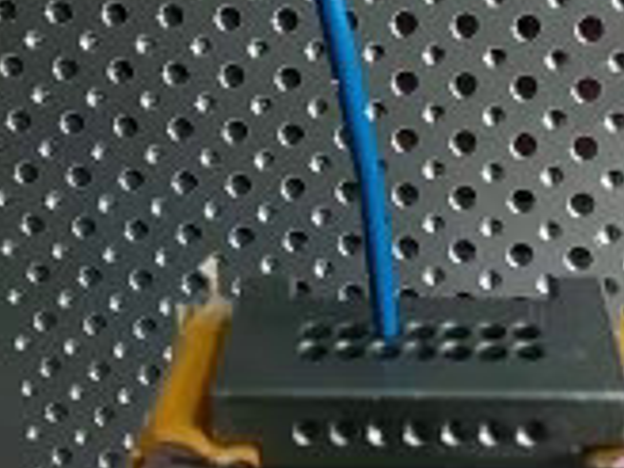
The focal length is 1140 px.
**Question:** Pixel (146, 93) and pixel (5, 58): distance (millimeters)?
**Answer:** 52 mm

**Question:** Estimate depth: pixel (5, 58). I need it in millimeters.
**Answer:** 411 mm

**Question:** Taking 200 mm as the threshold, is pixel (336, 146) beyond it from the camera?
**Answer:** Yes

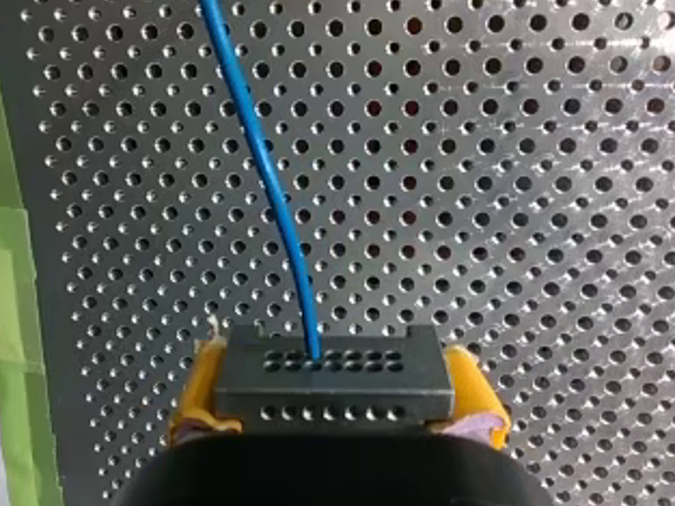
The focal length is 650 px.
**Question:** Pixel (98, 403) and pixel (270, 97): distance (millimeters)?
**Answer:** 240 mm

**Question:** Estimate depth: pixel (98, 403). I need it in millimeters.
**Answer:** 437 mm

**Question:** Taking 190 mm as the threshold, is pixel (322, 125) beyond it from the camera?
**Answer:** Yes

